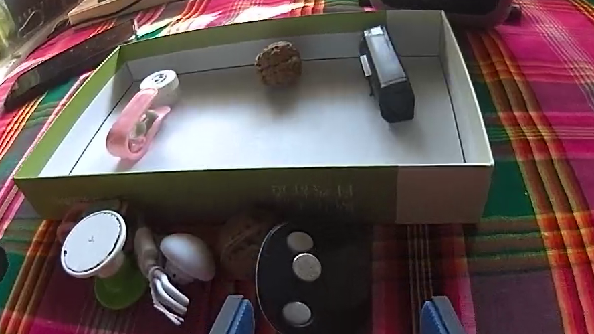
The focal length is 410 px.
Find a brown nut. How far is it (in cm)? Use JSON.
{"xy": [277, 62], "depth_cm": 23.8}
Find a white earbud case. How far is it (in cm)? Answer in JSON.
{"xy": [188, 256], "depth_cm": 15.2}
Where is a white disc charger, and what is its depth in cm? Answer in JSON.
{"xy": [93, 243], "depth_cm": 14.9}
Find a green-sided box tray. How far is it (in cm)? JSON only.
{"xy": [269, 191], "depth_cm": 16.6}
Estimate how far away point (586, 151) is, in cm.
19.4
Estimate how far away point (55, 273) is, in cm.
17.9
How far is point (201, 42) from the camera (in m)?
0.268
